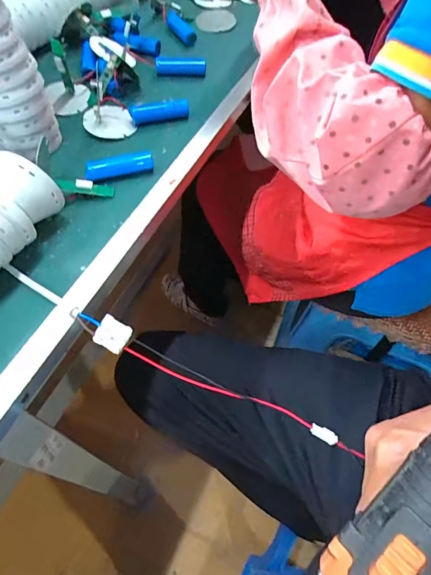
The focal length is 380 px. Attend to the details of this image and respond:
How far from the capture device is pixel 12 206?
0.300 meters

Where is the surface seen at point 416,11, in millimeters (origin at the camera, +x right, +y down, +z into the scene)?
(138, -190, 261)

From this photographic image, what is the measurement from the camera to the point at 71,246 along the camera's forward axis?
0.351 m

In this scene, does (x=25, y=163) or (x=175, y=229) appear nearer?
(x=25, y=163)

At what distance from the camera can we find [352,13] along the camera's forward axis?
618 mm

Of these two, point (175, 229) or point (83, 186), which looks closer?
point (83, 186)

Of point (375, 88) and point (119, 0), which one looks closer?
point (375, 88)

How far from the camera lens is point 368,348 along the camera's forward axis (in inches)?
26.05

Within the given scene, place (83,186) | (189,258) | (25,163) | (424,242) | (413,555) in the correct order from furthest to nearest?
(189,258)
(424,242)
(83,186)
(25,163)
(413,555)

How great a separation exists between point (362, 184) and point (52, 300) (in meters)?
0.266

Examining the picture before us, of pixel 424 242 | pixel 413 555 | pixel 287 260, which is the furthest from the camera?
pixel 287 260

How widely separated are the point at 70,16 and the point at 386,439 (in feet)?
2.088

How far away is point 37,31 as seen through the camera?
0.522 metres

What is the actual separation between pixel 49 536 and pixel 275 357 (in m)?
0.680

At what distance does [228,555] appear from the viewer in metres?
0.827

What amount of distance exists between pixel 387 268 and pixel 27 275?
15.93 inches

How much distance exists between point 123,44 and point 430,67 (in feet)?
1.459

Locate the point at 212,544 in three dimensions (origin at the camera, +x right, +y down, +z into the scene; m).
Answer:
(-0.007, 0.568, 0.837)

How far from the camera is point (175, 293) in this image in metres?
1.124

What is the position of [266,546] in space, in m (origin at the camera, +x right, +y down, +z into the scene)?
(0.112, 0.571, 0.836)

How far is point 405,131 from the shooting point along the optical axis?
0.265 metres

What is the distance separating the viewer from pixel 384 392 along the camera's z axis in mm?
438

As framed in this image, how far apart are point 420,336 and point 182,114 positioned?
476 millimetres
